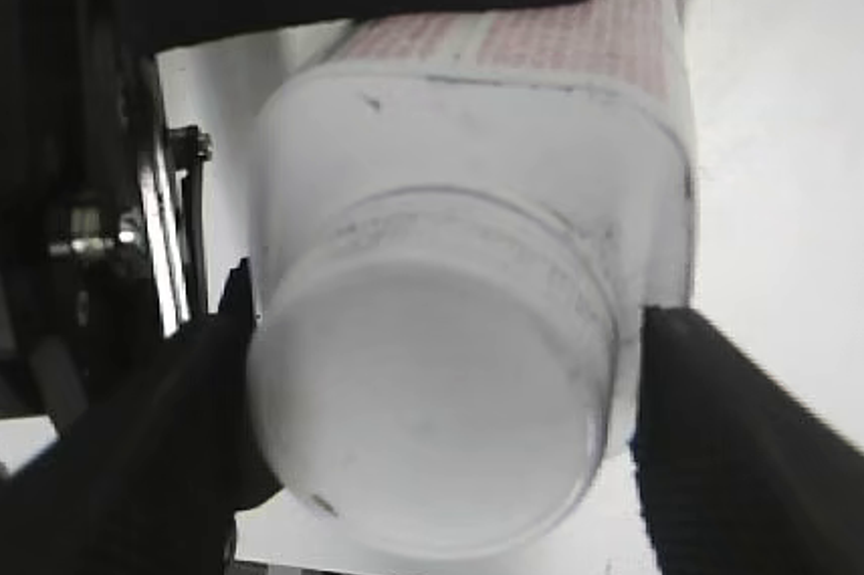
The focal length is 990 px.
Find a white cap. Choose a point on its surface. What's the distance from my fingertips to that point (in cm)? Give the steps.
Where the fingertips would meet: pixel (439, 384), depth ≈ 12.1 cm
White cap: pixel (435, 426), depth ≈ 9.6 cm
Forward = object depth - fingertip depth = 9.6 - 12.1 = -2.5 cm
Right of the fingertips ≈ 0.0 cm
Down from the fingertips ≈ -0.1 cm
Distance = √(forward² + right² + down²) = √((-2.5)² + 0.0² + (-0.1)²) = 2.5 cm
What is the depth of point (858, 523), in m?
0.08
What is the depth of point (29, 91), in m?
0.13
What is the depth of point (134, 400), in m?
0.09
